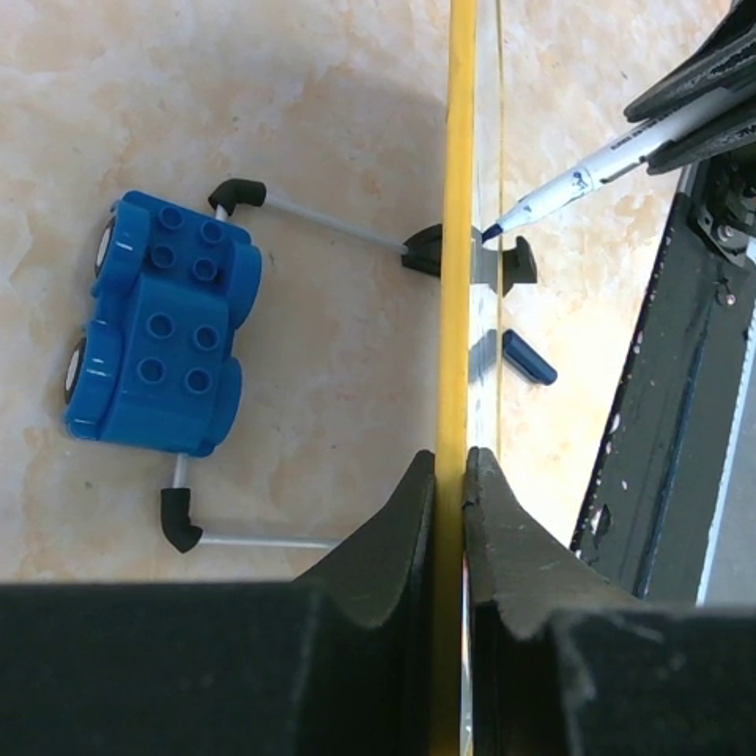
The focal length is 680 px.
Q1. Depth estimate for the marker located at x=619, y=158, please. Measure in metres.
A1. 0.195

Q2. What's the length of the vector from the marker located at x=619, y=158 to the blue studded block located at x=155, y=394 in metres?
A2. 0.169

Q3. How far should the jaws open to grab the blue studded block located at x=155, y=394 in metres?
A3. 0.052

